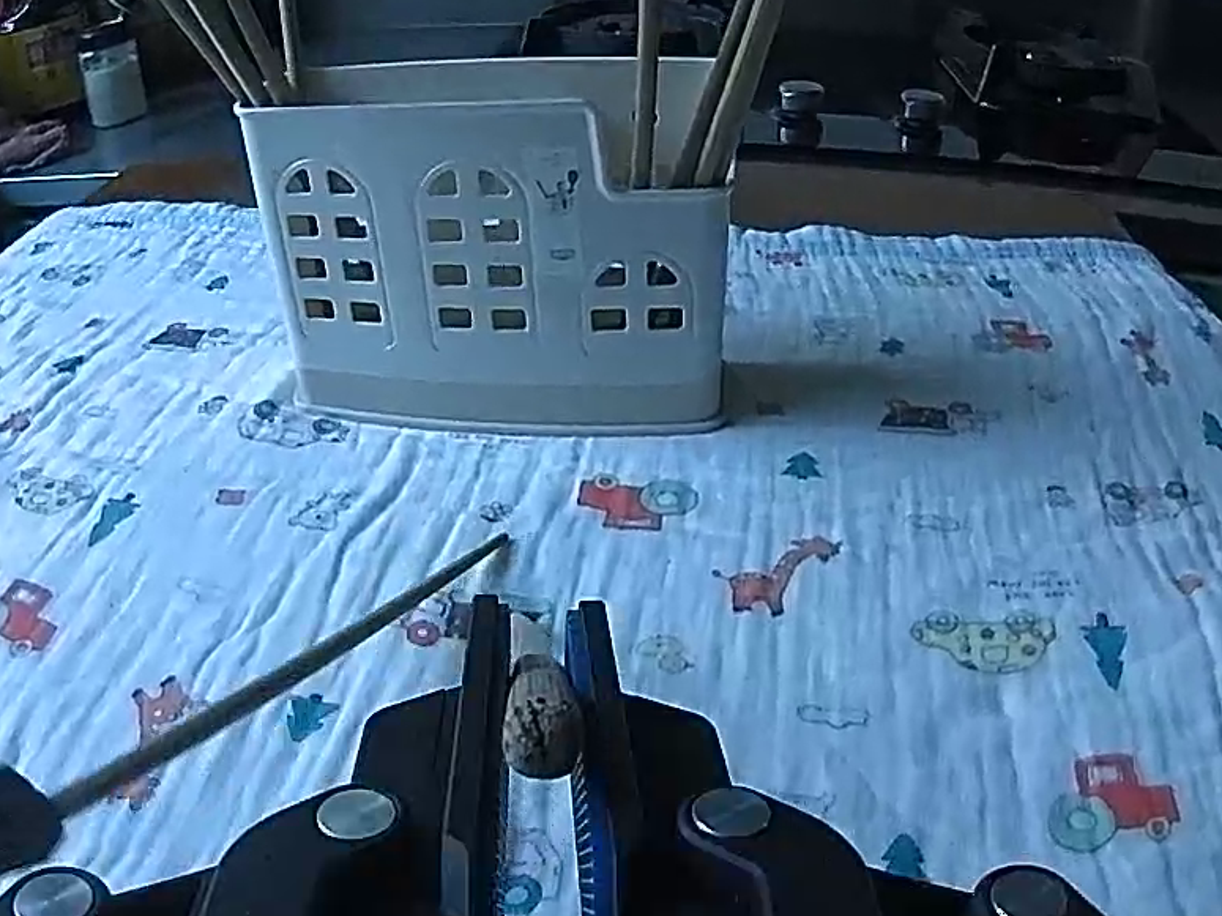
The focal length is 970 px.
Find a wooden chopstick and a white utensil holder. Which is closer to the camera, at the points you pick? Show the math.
Wooden chopstick: at (705, 106), depth ≈ 32.7 cm
White utensil holder: at (469, 262), depth ≈ 37.4 cm
Compare the depths: 32.7 < 37.4
Closer: wooden chopstick
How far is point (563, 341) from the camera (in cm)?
38.8
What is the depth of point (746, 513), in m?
0.36
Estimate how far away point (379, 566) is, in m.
0.34
